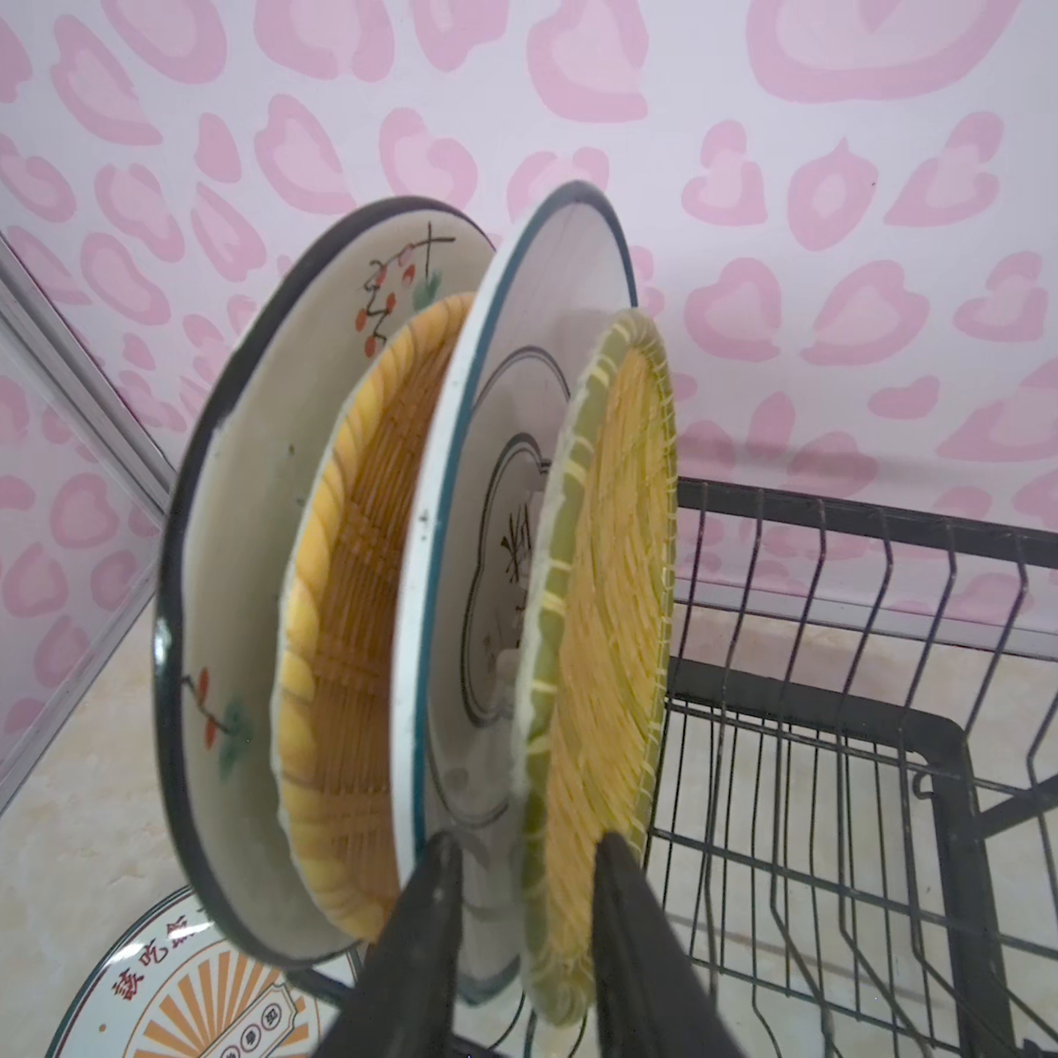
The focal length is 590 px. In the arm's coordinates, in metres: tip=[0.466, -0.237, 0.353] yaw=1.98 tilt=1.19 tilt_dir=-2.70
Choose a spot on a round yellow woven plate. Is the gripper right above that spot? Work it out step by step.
Round yellow woven plate: pixel (346, 560)
Where the gripper would land: (518, 883)
Offset right in the image: about -0.033 m
Offset up in the image: about 0.050 m
Image right, in the arm's axes = (cos(yaw), sin(yaw)) = (cos(1.98), sin(1.98)) = (-0.398, 0.917)
Image up, in the arm's axes = (-sin(yaw), cos(yaw)) = (-0.917, -0.398)
Move = offset right * image right + offset up * image up = -0.033 * (-0.398, 0.917) + 0.050 * (-0.917, -0.398) = (-0.033, -0.050) m
Target = tip + move = (0.466, -0.237) + (-0.033, -0.050) = (0.433, -0.287) m
Length of the move = sqrt((-0.033)^2 + (-0.050)^2) = 0.060 m
Lined up (within 0.02 m)? 0.060 >= 0.02, so no
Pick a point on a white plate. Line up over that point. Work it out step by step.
White plate: pixel (328, 321)
Where the gripper would land: (518, 883)
Offset right in the image: about -0.033 m
Offset up in the image: about 0.082 m
Image right, in the arm's axes = (cos(yaw), sin(yaw)) = (cos(1.98), sin(1.98)) = (-0.398, 0.917)
Image up, in the arm's axes = (-sin(yaw), cos(yaw)) = (-0.917, -0.398)
Move = offset right * image right + offset up * image up = -0.033 * (-0.398, 0.917) + 0.082 * (-0.917, -0.398) = (-0.062, -0.063) m
Target = tip + move = (0.466, -0.237) + (-0.062, -0.063) = (0.404, -0.300) m
Length of the move = sqrt((-0.062)^2 + (-0.063)^2) = 0.088 m
Lined up to begin with (within 0.02 m)? 0.088 >= 0.02, so no
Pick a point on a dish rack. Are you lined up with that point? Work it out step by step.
Dish rack: pixel (898, 850)
Where the gripper would land: (518, 883)
Offset right in the image: about 0.222 m
Offset up in the image: about 0.080 m
Image right, in the arm's axes = (cos(yaw), sin(yaw)) = (cos(1.98), sin(1.98)) = (-0.398, 0.917)
Image up, in the arm's axes = (-sin(yaw), cos(yaw)) = (-0.917, -0.398)
Move = offset right * image right + offset up * image up = 0.222 * (-0.398, 0.917) + 0.080 * (-0.917, -0.398) = (-0.162, 0.172) m
Target = tip + move = (0.466, -0.237) + (-0.162, 0.172) = (0.304, -0.065) m
Length of the move = sqrt((-0.162)^2 + 0.172^2) = 0.236 m
Lined up (within 0.02 m)? 0.236 >= 0.02, so no
